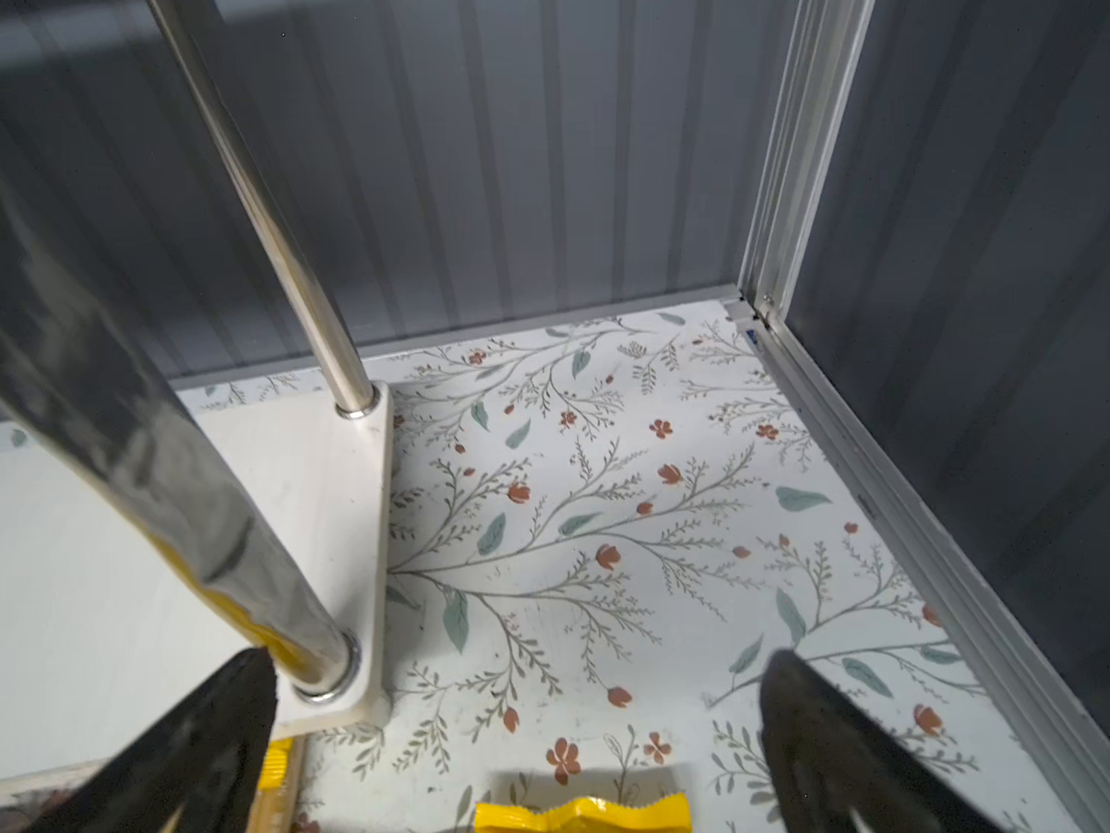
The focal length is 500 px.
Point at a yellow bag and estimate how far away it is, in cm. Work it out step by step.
Pixel: (584, 820)
Edge pixels: (474, 821), (690, 821)
Size in pixels = 690 − 474 = 216 px
Physical size ≈ 9.2 cm
Distance = focal length × physical size / size in pixels = 500 × 9.2 / 216 = 21.3 cm
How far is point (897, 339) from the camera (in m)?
0.357
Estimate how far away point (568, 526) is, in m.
0.331
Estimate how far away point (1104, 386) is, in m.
0.230
